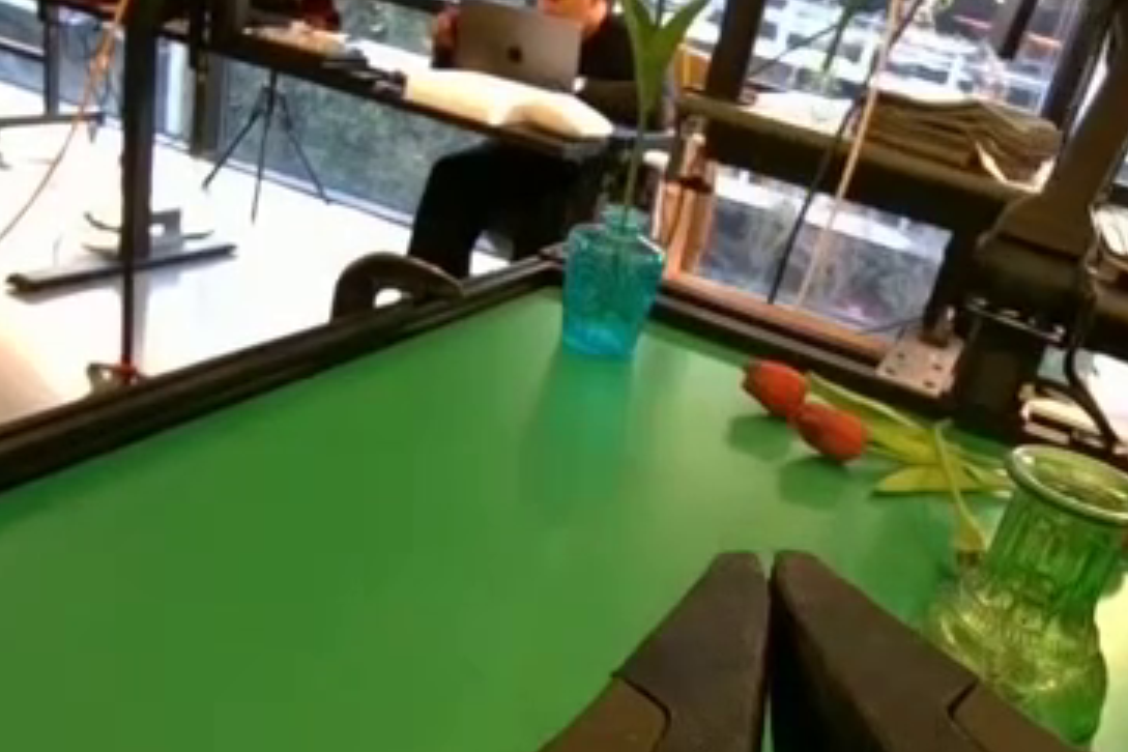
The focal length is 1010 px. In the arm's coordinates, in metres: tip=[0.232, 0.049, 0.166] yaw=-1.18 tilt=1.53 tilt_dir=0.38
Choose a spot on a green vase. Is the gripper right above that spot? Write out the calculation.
Green vase: pixel (1017, 607)
Where the gripper would land: below the image
Gap right in the image ≈ 0.134 m
Gap up in the image ≈ 0.198 m
Image right, in the arm's axes = (cos(yaw), sin(yaw)) = (cos(-1.18), sin(-1.18)) = (0.381, -0.925)
Image up, in the arm's axes = (-sin(yaw), cos(yaw)) = (0.925, 0.381)
Move = gap right × image right + gap up × image up = 0.134 × (0.381, -0.925) + 0.198 × (0.925, 0.381) = (0.234, -0.049) m
Target = tip + move = (0.232, 0.049) + (0.234, -0.049) = (0.466, 0.000) m
Distance to move = √(0.234² + (-0.049)²) = 0.239 m
Lined up (within 0.02 m)? 0.239 ≥ 0.02, so no
